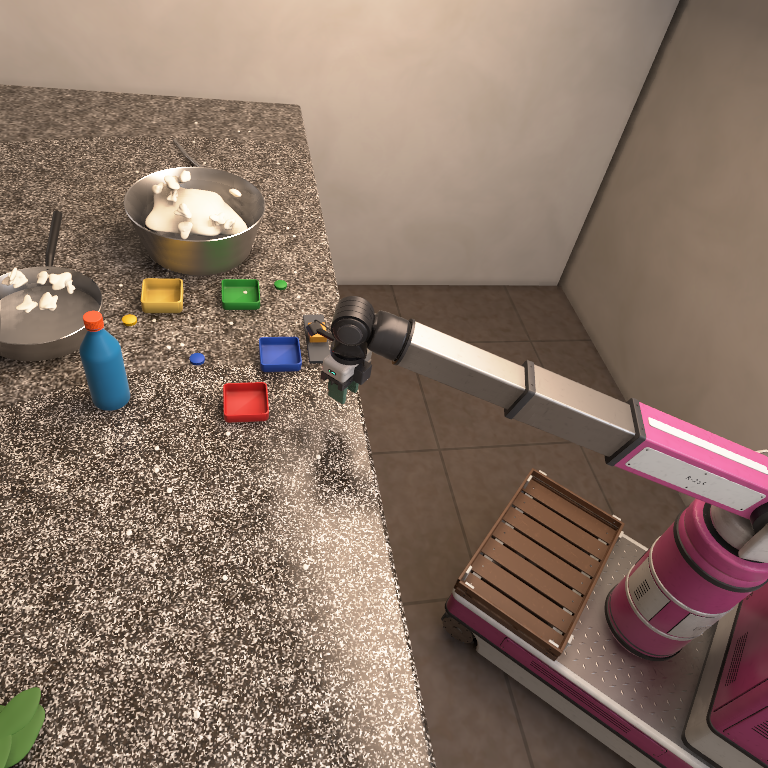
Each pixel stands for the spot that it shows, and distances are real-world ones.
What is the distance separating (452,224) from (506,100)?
23.21 inches

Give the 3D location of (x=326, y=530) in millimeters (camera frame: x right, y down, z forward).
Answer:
(-105, 268, 1171)

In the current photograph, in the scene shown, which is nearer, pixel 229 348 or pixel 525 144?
pixel 229 348

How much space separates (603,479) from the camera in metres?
2.520

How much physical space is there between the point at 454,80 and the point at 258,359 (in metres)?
1.622

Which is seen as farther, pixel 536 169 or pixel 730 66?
pixel 536 169

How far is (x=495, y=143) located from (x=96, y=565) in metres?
2.309

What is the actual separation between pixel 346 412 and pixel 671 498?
5.570 feet

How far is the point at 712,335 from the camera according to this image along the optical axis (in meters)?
2.323

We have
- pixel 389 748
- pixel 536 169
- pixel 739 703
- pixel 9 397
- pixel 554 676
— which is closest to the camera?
pixel 389 748

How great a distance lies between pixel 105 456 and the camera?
1.210 meters

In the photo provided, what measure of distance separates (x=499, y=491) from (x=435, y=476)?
0.246 m

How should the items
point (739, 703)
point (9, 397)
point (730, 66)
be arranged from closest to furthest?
1. point (9, 397)
2. point (739, 703)
3. point (730, 66)

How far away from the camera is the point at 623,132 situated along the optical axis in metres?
2.804

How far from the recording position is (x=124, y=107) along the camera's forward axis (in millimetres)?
2148

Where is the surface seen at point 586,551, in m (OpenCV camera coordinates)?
(0.624, 0.516, 1.975)

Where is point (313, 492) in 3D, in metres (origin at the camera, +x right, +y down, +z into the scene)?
(-0.134, 0.207, 1.223)

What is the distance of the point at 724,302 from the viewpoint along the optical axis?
226.1cm

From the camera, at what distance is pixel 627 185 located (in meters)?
2.788

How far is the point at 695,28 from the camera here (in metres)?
2.358

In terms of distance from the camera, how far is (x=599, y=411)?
122.5 centimetres

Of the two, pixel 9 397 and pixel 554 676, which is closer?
pixel 9 397

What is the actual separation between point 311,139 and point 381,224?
514 millimetres
